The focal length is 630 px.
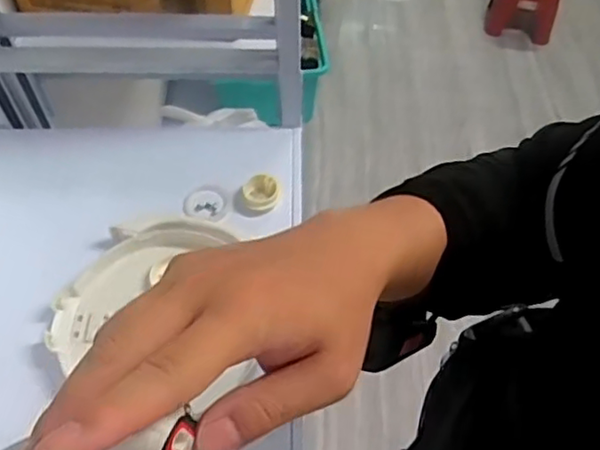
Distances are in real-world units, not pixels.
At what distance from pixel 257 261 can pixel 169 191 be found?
0.643 meters

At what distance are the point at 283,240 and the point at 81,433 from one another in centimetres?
13.3

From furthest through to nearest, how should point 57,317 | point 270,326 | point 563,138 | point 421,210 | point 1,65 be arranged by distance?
1. point 1,65
2. point 57,317
3. point 563,138
4. point 421,210
5. point 270,326

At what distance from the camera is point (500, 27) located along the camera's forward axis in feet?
7.580

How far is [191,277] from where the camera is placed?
274 mm

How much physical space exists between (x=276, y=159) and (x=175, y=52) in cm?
18.5

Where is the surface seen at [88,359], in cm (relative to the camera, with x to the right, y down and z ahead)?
(-7.8, 5.0, 23.8)

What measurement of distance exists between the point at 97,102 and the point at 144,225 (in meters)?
0.899

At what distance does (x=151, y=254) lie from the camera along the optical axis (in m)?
0.697

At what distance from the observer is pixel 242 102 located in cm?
168.3

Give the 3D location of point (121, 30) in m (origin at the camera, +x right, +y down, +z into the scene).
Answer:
(-0.223, -0.243, 0.801)

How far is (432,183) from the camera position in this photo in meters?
0.387

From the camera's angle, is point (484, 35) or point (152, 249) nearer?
point (152, 249)

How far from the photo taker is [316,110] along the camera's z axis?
1916mm

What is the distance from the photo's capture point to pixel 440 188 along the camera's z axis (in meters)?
0.382

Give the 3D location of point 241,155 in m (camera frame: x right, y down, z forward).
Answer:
(-0.080, -0.095, 0.862)

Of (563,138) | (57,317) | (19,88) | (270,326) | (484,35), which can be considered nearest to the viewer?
(270,326)

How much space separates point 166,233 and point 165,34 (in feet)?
0.874

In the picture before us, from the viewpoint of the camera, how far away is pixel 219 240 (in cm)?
70.2

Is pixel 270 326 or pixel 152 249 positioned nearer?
pixel 270 326

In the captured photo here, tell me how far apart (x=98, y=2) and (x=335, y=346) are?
2.660ft

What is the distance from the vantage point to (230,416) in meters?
0.255

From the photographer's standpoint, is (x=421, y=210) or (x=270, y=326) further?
(x=421, y=210)
